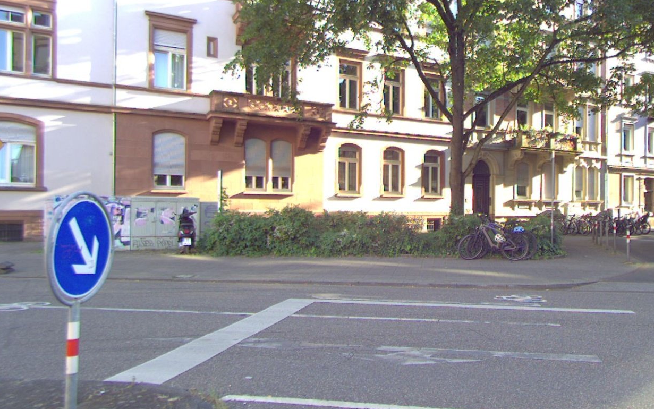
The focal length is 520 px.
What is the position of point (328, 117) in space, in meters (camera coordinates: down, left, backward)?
(-3.68, -0.10, -23.24)

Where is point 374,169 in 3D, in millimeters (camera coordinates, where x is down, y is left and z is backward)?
(-1669, -2379, -25473)

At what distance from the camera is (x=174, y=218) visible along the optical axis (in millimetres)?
17504

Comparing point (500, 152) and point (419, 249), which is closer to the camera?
point (419, 249)

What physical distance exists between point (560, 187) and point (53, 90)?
26.3 metres

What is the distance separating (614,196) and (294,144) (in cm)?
2243

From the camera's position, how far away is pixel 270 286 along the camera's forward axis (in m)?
10.0

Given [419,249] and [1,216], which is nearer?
[419,249]

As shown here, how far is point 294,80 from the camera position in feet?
62.8

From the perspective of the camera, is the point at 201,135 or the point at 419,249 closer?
the point at 419,249

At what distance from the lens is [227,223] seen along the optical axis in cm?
1559

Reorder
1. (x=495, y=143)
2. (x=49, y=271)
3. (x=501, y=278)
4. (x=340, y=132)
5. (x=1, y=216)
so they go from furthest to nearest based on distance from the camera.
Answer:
(x=495, y=143) > (x=340, y=132) > (x=1, y=216) > (x=501, y=278) > (x=49, y=271)

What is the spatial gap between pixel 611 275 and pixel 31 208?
748 inches

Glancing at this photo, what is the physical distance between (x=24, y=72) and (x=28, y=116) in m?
1.47

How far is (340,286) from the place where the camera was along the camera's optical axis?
10099 mm

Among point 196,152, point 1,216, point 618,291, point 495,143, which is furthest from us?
point 495,143

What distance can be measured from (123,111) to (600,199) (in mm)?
27825

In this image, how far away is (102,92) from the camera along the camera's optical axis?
20907 millimetres

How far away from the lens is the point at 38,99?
1999 centimetres

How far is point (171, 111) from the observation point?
21536 mm

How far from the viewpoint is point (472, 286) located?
9982 millimetres

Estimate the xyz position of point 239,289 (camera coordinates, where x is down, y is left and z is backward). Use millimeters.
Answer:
(1459, 1523, -9659)

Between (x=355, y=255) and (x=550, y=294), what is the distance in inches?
249
